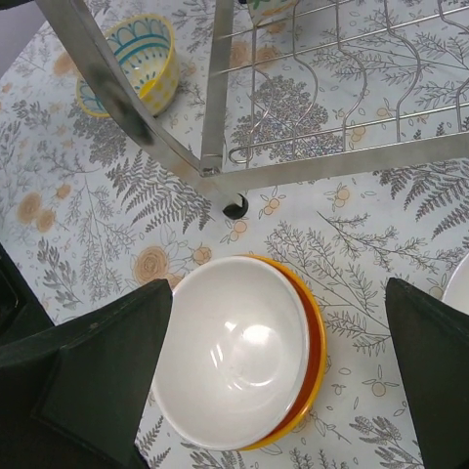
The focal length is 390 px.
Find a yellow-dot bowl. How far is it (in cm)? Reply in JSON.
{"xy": [140, 41], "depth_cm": 41.6}
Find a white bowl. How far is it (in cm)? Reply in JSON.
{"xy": [232, 366], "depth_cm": 27.8}
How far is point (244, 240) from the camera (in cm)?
33.6
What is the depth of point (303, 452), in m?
0.267
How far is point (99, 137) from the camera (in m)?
0.452
